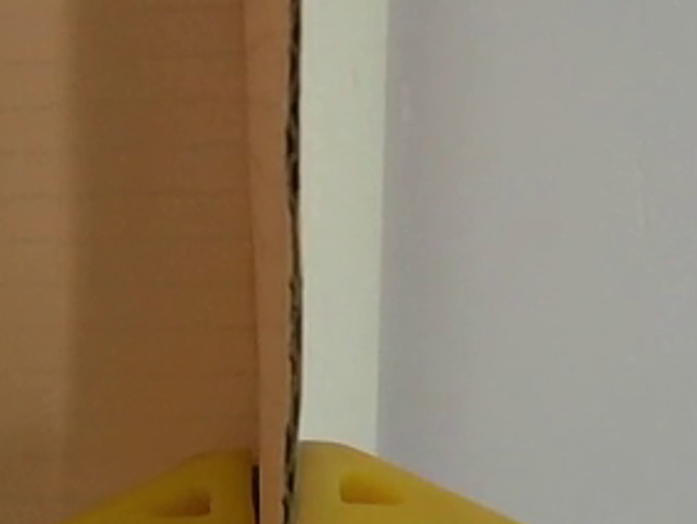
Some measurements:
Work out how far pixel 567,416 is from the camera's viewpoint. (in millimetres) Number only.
493

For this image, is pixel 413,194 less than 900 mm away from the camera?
yes

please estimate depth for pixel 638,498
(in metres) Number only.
0.486

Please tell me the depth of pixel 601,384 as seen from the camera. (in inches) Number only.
19.2

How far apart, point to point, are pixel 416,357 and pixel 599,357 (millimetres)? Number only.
90

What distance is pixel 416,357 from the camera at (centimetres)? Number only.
51.4

